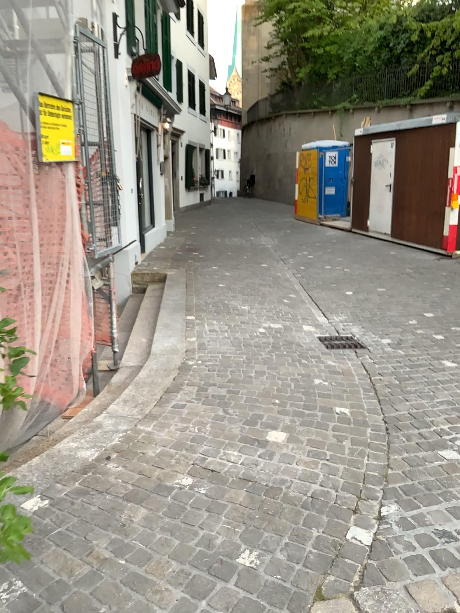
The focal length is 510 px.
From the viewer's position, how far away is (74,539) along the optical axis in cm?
216

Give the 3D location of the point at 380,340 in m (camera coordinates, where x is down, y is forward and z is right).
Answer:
(0.33, 4.81, 1.41)

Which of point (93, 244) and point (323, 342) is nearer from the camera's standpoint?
point (93, 244)

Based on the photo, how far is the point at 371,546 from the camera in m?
2.18

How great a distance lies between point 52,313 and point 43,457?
1199 mm

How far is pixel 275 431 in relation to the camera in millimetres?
3098

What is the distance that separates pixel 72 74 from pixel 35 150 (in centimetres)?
76

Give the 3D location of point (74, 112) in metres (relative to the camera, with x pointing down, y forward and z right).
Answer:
(-1.35, 3.60, -1.10)

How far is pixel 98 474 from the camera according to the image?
262 centimetres

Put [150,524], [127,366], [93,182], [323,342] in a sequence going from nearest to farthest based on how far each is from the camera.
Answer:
1. [150,524]
2. [93,182]
3. [127,366]
4. [323,342]

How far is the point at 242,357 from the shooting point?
4.32m

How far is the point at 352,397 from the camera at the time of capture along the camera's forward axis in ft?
11.9

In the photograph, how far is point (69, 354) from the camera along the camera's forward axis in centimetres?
394

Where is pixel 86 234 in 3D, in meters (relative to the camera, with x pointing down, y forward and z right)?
(-0.54, 3.94, -1.11)

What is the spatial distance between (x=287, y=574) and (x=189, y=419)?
1357 mm

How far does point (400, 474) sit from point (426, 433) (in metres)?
0.52

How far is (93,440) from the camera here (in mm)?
2969

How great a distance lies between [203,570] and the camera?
2.02 m

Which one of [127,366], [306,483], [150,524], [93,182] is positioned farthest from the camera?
[127,366]

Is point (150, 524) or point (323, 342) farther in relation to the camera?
point (323, 342)

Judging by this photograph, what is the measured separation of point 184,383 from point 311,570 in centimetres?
193

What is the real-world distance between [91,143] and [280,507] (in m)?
3.04
